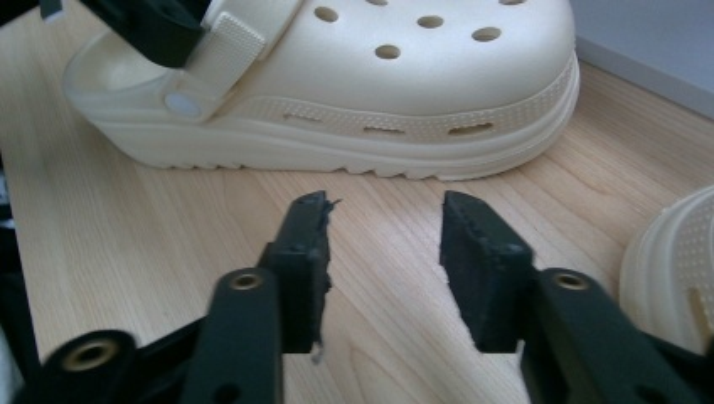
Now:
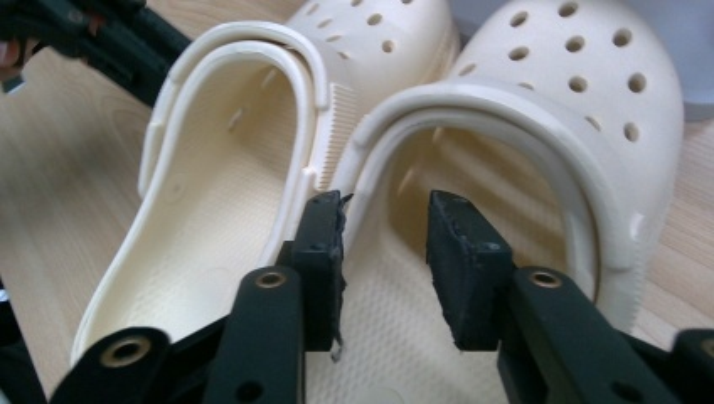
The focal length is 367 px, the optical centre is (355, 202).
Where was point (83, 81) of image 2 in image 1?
hidden
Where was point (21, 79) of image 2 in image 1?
[59, 6]
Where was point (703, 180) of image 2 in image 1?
out of view
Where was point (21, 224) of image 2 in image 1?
[37, 153]
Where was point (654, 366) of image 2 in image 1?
on the gripper
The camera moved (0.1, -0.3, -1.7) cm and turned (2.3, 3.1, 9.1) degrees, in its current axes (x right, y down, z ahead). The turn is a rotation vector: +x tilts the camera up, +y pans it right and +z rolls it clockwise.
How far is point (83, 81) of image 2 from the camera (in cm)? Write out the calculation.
In image 1: hidden, so can't triangulate
Depth by eye ≈ 32.7 cm
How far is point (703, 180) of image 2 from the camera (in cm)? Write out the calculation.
In image 1: out of view, so can't triangulate
Depth by eye ≈ 16.7 cm
